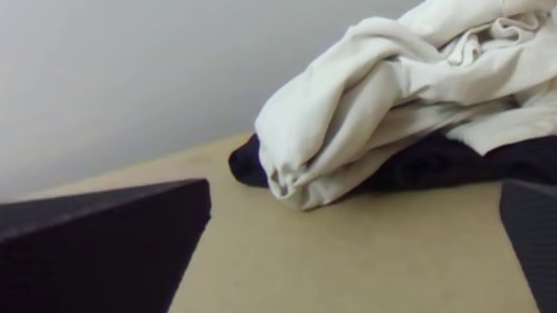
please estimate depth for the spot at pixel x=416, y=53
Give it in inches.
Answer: 12.3 inches
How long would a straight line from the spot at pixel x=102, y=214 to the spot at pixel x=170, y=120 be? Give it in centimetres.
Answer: 56.2 centimetres
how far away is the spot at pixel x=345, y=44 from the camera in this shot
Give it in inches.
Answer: 12.9 inches
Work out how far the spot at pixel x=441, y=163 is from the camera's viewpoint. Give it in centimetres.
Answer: 33.6 centimetres
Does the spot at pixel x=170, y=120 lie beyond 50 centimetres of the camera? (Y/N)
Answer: Y
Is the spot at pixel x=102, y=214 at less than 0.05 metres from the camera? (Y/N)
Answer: N
